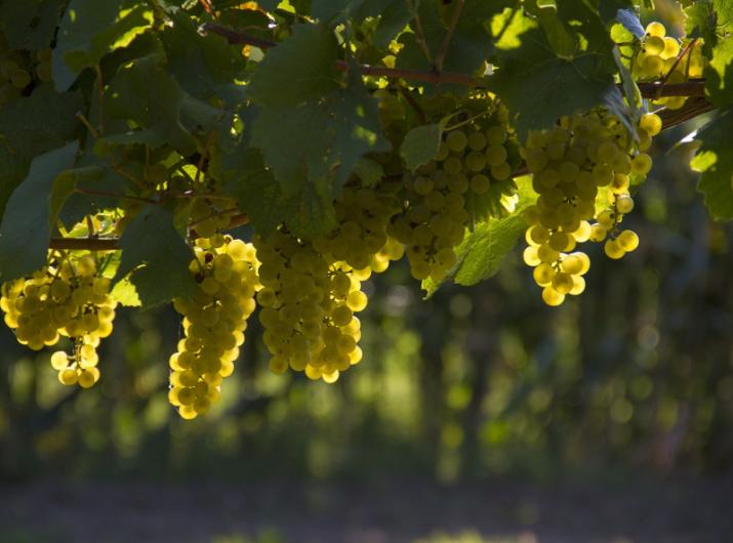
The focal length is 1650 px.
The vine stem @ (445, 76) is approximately 11 millimeters in width.
